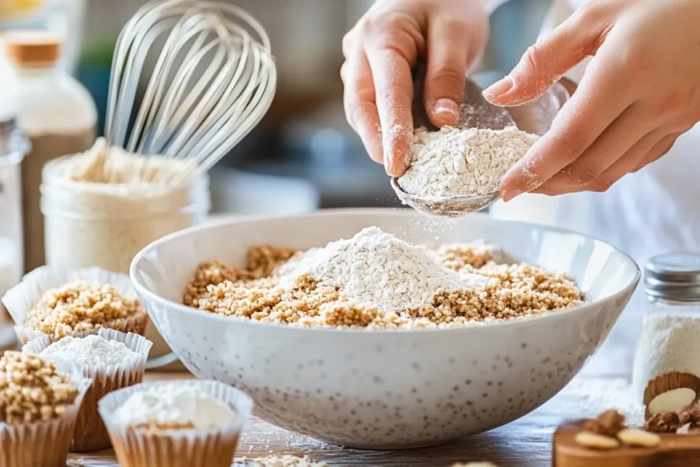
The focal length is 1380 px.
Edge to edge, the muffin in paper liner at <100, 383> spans 61mm.
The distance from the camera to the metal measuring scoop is 770mm.
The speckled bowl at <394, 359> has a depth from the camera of 599mm.
